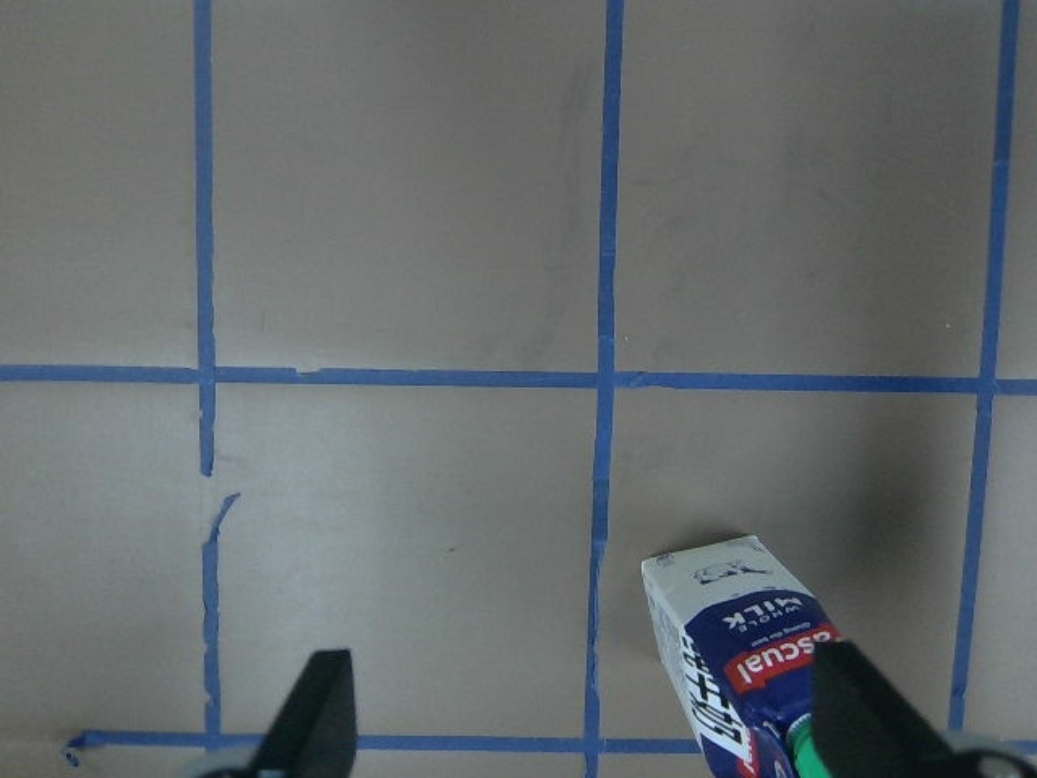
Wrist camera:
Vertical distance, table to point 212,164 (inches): 0.0
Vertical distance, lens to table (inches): 18.2
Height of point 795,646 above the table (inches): 6.4
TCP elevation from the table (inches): 12.2
